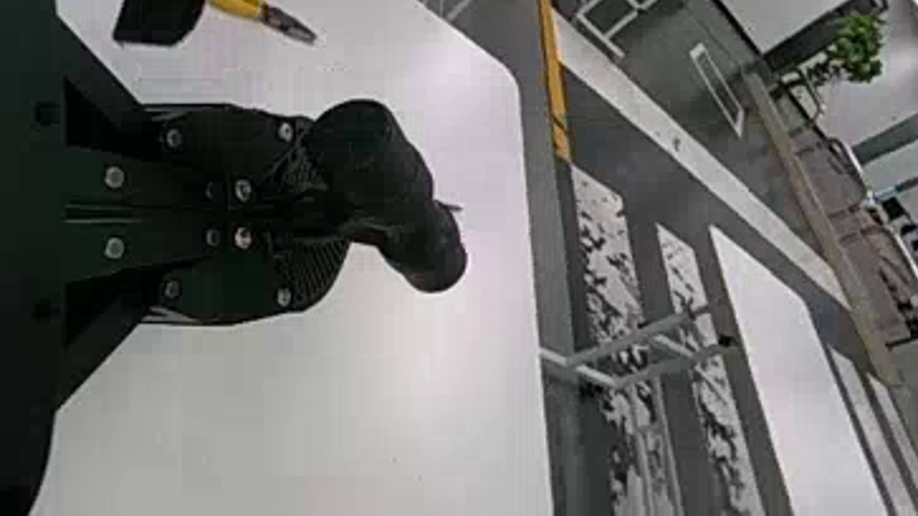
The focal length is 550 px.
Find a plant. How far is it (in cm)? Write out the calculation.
Pixel: (848, 64)
Opposite edges: (843, 78), (846, 17)
Size in pixels = √((846 − 843)² + (78 − 17)²) = 61 px
True size ≈ 83.0 cm
Distance from the camera = focal length × true size / size in pixels = 550 × 83.0 / 61 = 748.4 cm
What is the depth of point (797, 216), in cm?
609.3
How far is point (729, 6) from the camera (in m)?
8.286
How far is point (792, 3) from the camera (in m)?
8.227
